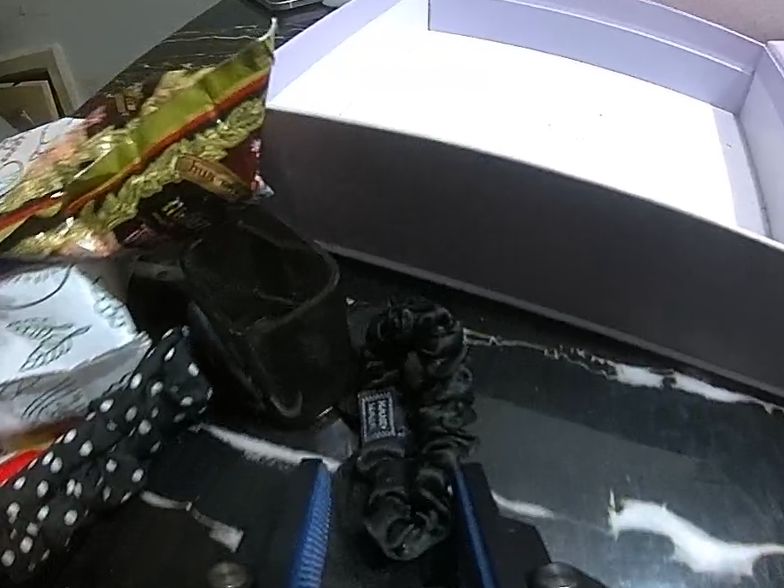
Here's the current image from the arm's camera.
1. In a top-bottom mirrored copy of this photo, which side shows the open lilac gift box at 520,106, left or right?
Right.
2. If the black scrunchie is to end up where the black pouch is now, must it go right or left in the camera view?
Left.
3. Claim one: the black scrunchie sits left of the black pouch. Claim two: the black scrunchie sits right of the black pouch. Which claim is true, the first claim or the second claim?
The second claim.
